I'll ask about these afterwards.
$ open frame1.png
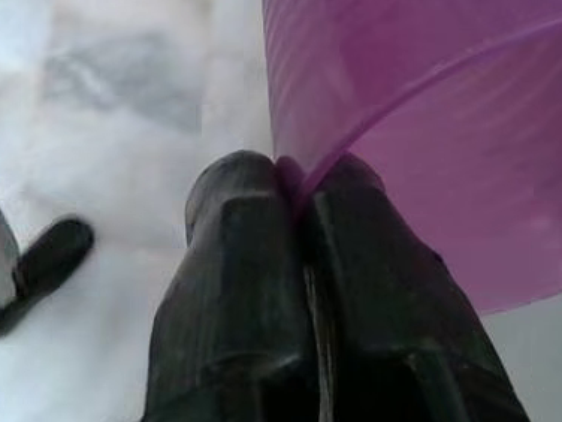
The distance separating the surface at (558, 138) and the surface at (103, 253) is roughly 75 centimeters.
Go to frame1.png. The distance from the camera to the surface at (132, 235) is 83 centimeters.
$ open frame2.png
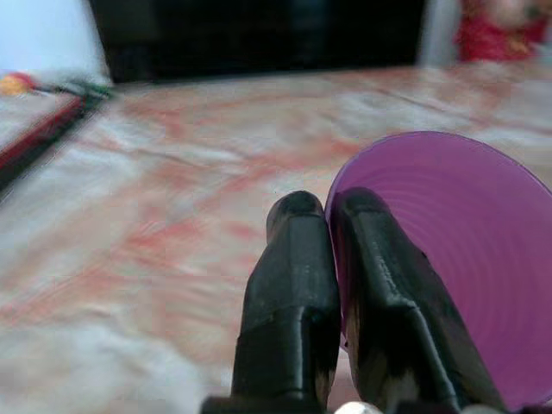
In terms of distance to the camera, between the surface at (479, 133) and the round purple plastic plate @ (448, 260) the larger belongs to the surface at (479, 133).
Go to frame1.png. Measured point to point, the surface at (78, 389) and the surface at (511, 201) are 75 centimeters apart.
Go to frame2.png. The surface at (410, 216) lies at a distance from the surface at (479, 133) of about 39 centimeters.
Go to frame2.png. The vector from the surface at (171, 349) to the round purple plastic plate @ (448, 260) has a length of 16 centimeters.
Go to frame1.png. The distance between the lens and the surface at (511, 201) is 14 centimeters.
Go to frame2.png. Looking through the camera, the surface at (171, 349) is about 20 centimeters away.
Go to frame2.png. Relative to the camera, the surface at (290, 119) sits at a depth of 52 centimeters.
